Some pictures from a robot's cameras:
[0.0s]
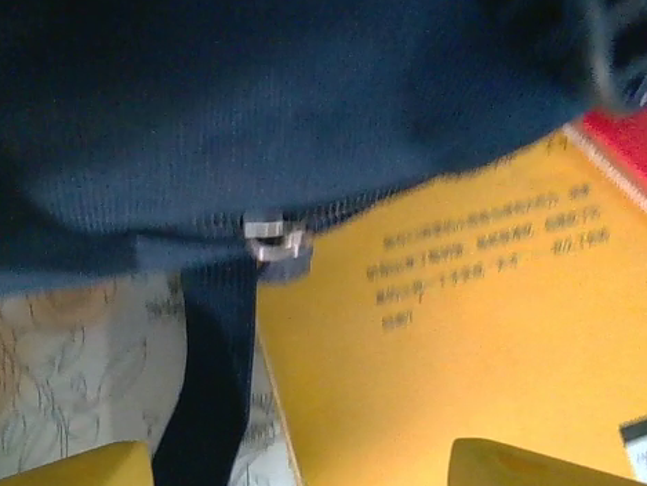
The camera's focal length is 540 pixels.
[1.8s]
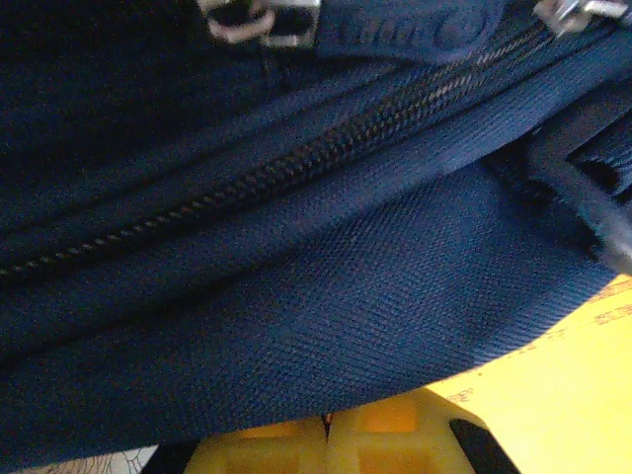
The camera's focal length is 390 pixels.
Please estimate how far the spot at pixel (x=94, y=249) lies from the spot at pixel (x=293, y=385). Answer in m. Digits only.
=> 0.043
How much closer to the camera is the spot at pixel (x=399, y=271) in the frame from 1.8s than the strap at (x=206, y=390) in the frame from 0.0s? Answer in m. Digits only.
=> 0.082
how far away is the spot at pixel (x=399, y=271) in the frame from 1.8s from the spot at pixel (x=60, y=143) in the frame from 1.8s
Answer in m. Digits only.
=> 0.064
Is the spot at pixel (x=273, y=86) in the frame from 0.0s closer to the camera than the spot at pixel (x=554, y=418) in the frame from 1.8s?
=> Yes
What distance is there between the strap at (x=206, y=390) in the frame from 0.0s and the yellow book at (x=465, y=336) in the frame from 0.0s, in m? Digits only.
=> 0.075
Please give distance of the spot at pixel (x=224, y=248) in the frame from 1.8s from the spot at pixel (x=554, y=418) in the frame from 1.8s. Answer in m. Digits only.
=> 0.109
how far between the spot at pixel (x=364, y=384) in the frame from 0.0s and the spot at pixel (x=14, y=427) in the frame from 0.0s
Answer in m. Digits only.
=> 0.099
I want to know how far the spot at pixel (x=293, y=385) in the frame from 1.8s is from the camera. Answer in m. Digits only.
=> 0.064
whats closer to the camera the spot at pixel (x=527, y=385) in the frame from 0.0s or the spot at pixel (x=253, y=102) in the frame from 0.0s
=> spot at pixel (x=253, y=102) in the frame from 0.0s
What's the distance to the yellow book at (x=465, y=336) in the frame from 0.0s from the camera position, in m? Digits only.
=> 0.149
